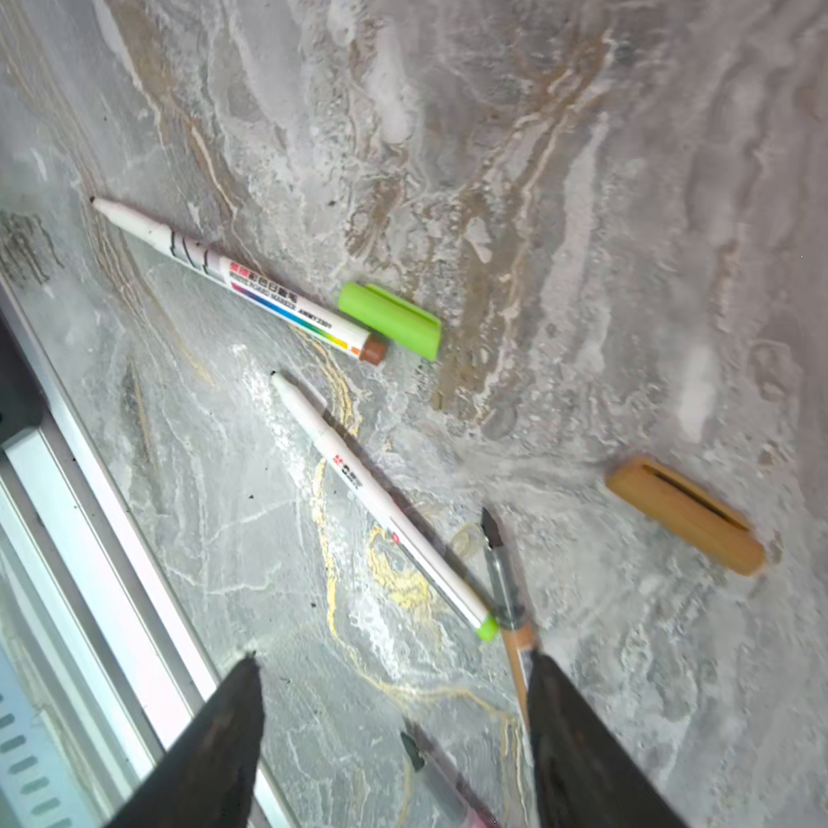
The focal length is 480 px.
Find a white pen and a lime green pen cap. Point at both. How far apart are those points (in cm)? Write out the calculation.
White pen: pixel (331, 446), depth ≈ 18.8 cm
Lime green pen cap: pixel (369, 304), depth ≈ 17.9 cm
Difference in the image plane ≈ 5.3 cm
Depth difference = 18.8 - 17.9 = 0.9 cm
Distance = sqrt(difference in the image plane^2 + depth difference^2) = sqrt(5.3^2 + 0.9^2) = 5.4 cm
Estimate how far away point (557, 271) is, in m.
0.18
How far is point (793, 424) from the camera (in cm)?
17.4
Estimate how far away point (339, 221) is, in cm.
18.7
